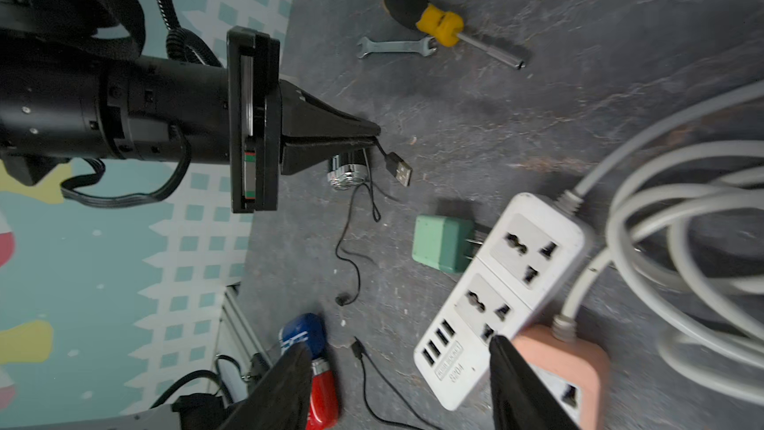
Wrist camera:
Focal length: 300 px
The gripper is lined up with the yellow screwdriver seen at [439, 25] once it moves 3.6 cm to the right and 9.8 cm up.
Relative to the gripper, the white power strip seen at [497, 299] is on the right.
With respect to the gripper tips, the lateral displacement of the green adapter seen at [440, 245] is 3.4 cm to the right.
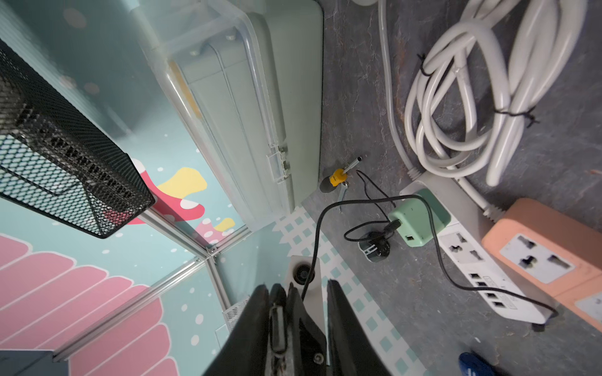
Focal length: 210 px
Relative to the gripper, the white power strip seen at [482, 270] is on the right.
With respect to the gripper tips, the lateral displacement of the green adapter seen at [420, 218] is 12.5 cm to the right.
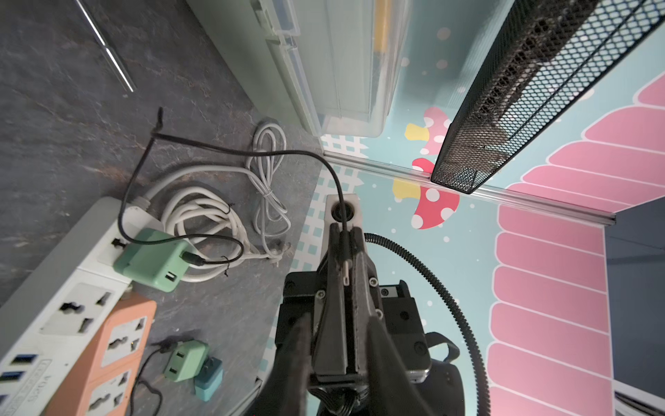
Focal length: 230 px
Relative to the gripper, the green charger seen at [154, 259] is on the left.
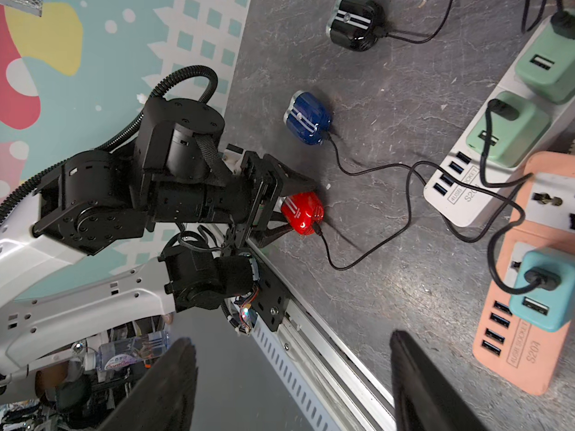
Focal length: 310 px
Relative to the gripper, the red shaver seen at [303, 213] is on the right.
